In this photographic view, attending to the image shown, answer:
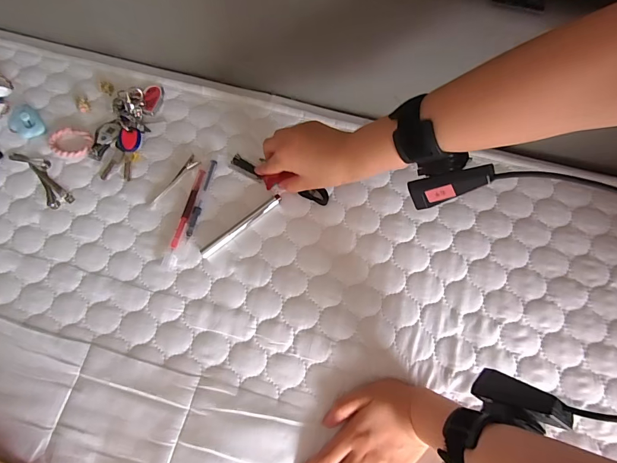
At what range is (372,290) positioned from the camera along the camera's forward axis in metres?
0.41

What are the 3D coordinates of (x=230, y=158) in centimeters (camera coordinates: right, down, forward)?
(-10.3, -9.6, 46.3)

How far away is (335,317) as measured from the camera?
1.324 ft

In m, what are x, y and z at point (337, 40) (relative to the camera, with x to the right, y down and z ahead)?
(0.032, -0.209, 0.382)

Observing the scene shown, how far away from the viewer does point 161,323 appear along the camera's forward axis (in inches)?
16.04

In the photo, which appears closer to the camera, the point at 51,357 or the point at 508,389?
the point at 508,389

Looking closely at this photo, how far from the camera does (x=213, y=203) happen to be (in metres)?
0.45

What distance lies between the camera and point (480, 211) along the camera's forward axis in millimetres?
428

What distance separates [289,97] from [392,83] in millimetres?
154

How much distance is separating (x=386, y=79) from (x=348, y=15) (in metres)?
0.08

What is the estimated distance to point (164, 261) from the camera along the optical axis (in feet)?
1.40

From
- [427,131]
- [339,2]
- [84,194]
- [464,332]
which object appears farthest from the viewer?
[84,194]

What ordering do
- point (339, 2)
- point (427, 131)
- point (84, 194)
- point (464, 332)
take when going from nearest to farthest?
1. point (427, 131)
2. point (339, 2)
3. point (464, 332)
4. point (84, 194)

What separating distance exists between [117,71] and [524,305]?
613 mm

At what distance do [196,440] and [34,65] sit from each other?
0.56 m

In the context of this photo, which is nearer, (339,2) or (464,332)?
(339,2)

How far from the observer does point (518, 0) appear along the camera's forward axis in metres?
0.31

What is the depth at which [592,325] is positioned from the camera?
38.4 cm

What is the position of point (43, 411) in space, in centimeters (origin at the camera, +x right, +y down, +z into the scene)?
(-28.4, 19.3, 38.4)

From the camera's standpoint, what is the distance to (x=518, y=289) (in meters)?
0.40

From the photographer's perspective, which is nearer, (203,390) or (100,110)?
(203,390)

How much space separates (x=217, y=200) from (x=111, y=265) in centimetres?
14.7
